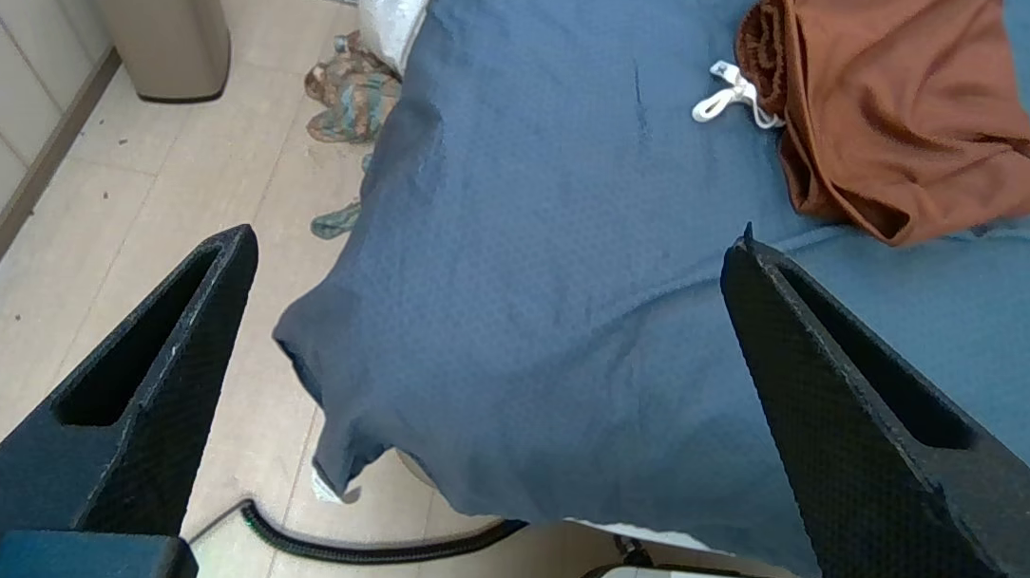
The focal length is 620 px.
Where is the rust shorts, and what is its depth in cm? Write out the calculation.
Pixel: (886, 80)
Edges: (755, 105), (1010, 43)
Apparent size = √((1010 − 755)² + (105 − 43)²) = 262 px
Actual size ≈ 19.9 cm
Depth = focal length × actual size ÷ apparent size = 620 × 19.9 ÷ 262 = 47.1 cm
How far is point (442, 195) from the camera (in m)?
0.42
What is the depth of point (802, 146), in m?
0.44
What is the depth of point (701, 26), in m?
0.51
